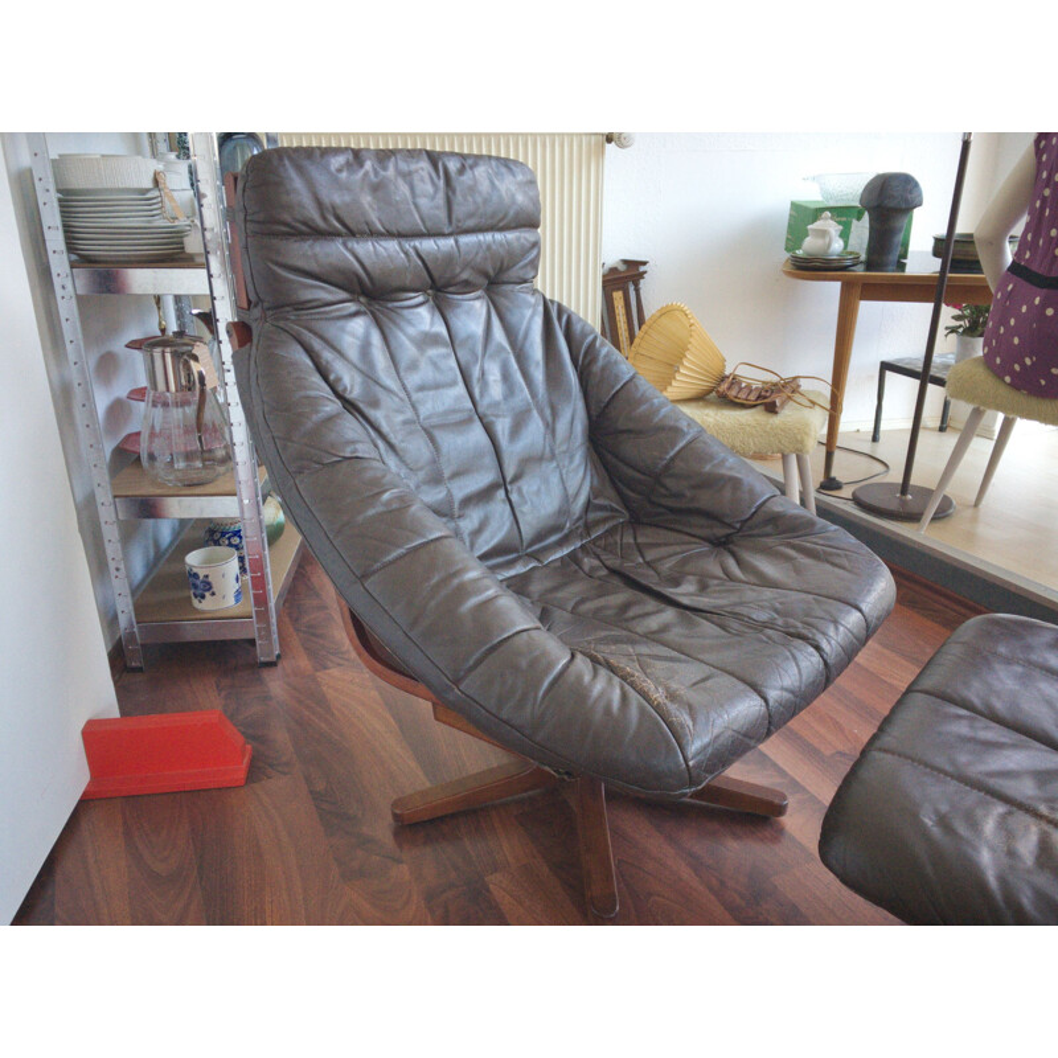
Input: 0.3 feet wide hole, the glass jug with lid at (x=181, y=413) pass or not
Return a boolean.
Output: false
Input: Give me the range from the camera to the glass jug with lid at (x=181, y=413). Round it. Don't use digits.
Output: eight feet
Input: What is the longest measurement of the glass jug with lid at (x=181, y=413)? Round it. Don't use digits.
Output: one foot
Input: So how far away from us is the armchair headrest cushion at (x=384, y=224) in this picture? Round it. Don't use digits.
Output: seven feet
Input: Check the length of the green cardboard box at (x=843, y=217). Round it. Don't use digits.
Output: one foot
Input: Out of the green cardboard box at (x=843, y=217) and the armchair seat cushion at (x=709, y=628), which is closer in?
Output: the armchair seat cushion
